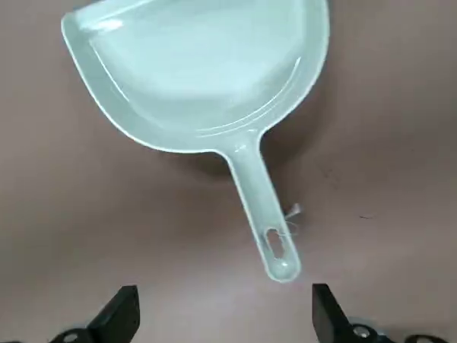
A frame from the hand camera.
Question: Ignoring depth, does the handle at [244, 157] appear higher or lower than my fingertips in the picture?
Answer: Higher

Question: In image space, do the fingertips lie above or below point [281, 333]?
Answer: Above

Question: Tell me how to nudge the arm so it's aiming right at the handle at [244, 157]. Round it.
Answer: Right by 1 cm, up by 7 cm

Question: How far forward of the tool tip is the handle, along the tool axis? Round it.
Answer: 10 cm

